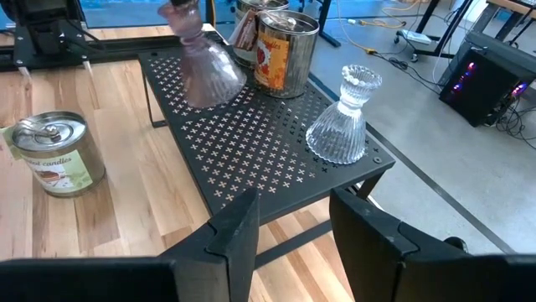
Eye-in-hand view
1. What's the physical length of the orange label @ (272, 47) in mm?
63 mm
2. Find the distance between the orange label @ (272, 47) and the camera. (in mm)
323 mm
3. Between the black perforated stand @ (240, 137) and the orange label @ (272, 47), what's the distance in mm?
116 mm
4. Estimate the camera's range to the black perforated stand @ (240, 137). (in mm)
300 mm
